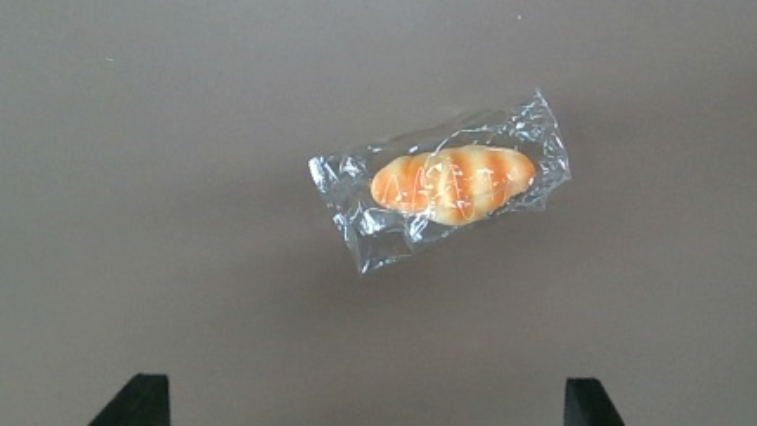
is the roll at (446, 184) more right than the gripper fingers
Answer: yes
Forward distance along the approach axis, fingertips to the roll at (446, 184)? In cm, please. Reply in plain English.
Answer: 36.7 cm.
